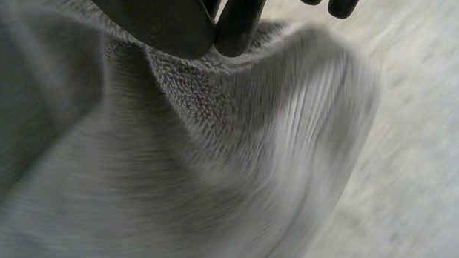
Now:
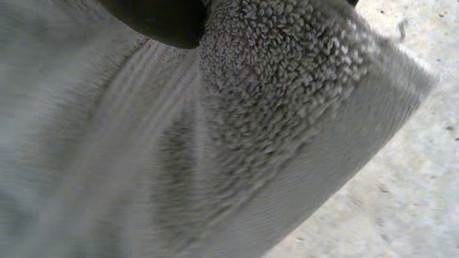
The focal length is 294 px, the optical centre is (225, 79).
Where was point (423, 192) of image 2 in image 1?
out of view
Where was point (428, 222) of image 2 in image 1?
out of view
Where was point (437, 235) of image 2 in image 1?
out of view
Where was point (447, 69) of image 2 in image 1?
out of view
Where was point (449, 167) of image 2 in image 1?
out of view
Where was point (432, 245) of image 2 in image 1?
out of view
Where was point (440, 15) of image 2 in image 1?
out of view
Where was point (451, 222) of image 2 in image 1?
out of view
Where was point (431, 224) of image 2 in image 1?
out of view
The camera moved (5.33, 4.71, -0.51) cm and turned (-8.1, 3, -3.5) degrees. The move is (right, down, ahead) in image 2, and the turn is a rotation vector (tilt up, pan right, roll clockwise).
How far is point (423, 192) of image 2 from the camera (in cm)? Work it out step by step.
In image 1: out of view, so can't triangulate
Depth ~ 52.2 cm
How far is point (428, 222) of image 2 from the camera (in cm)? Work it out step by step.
In image 1: out of view, so can't triangulate
Depth ~ 50.3 cm
